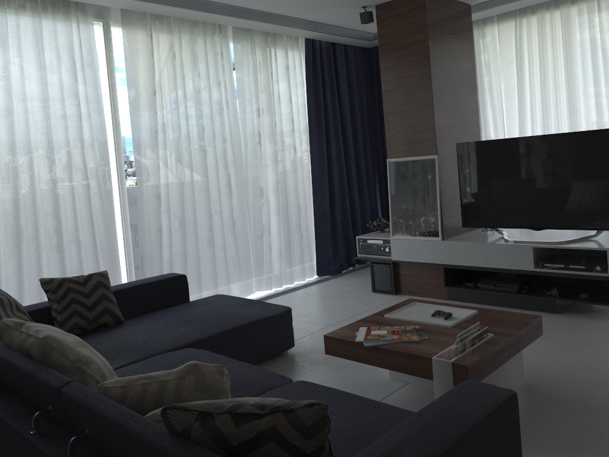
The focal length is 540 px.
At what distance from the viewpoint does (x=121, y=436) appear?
4.69ft

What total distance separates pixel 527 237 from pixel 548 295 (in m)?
0.50

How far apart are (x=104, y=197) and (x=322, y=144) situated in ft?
8.13

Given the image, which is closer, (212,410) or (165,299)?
(212,410)

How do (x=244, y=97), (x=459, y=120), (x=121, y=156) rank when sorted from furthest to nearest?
(x=244, y=97), (x=459, y=120), (x=121, y=156)

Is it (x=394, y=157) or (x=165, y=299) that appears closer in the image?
(x=165, y=299)

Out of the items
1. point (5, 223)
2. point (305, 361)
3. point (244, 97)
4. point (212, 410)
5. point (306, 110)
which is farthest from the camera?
point (306, 110)

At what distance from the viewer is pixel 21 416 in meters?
1.91

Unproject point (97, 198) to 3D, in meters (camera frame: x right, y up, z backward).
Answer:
(-1.59, 0.23, -4.16)

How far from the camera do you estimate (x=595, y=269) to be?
364 cm

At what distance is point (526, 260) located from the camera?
396 centimetres

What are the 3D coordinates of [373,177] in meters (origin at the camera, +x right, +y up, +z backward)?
(0.83, 0.62, -6.50)

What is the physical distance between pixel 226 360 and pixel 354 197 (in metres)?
3.77

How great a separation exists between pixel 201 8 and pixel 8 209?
2.10 metres

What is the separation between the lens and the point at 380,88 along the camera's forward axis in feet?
20.8

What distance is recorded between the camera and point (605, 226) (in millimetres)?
3740

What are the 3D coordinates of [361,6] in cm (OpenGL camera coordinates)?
(50, 193, -457)

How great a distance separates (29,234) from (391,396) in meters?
2.69

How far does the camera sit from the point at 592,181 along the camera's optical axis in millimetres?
3748

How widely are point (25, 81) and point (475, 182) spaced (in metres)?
3.46

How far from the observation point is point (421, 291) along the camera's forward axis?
4.70m

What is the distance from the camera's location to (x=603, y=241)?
3808mm

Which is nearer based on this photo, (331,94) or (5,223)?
(5,223)
